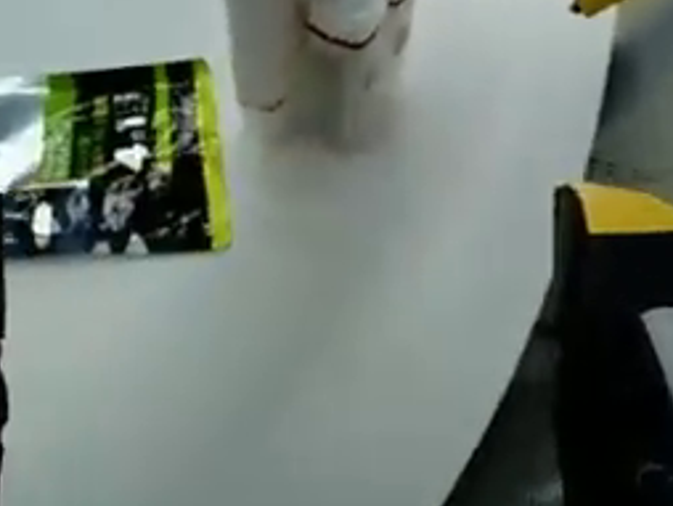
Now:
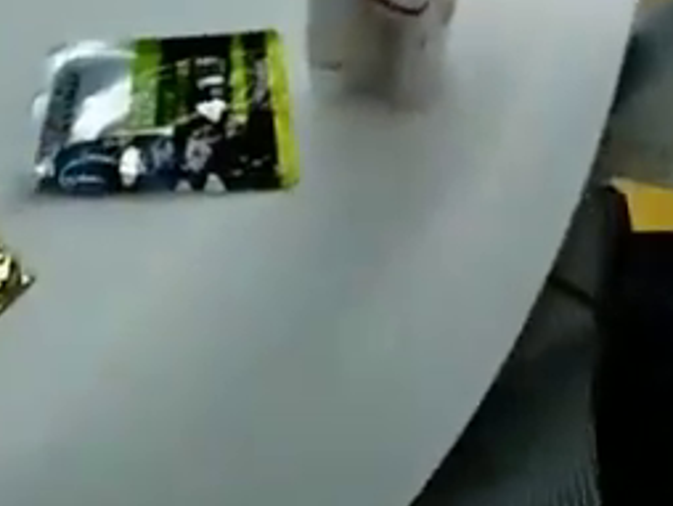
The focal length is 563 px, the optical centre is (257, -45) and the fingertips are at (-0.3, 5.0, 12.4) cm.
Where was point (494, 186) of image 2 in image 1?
[462, 241]
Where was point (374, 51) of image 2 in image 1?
[316, 88]
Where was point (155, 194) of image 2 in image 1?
[71, 258]
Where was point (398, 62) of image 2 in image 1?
[341, 102]
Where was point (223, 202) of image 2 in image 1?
[148, 266]
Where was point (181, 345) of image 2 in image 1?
[111, 429]
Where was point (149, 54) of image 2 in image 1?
[64, 90]
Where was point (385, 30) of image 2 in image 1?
[326, 64]
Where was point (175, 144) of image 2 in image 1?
[92, 199]
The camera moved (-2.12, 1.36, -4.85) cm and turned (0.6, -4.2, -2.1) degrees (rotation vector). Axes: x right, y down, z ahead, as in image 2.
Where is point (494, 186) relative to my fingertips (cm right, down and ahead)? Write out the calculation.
In image 1: (462, 241)
Lens distortion: too large to triangulate
Depth ~ 27.0 cm
Right of the camera ~ 12.9 cm
Down from the camera ~ 12.7 cm
From the fingertips = (right, down, depth) - fingertips = (12.9, 12.7, 27.0) - (-0.3, 5.0, 12.4) = (13.2, 7.7, 14.6) cm
Between the fingers? no
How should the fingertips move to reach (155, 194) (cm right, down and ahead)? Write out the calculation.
In image 1: (71, 258)
Lens distortion: too large to triangulate
Depth ~ 28.2 cm
Right of the camera ~ -5.6 cm
Down from the camera ~ 13.0 cm
From the fingertips = (right, down, depth) - fingertips = (-5.6, 13.0, 28.2) - (-0.3, 5.0, 12.4) = (-5.3, 8.0, 15.8) cm
Between the fingers? no
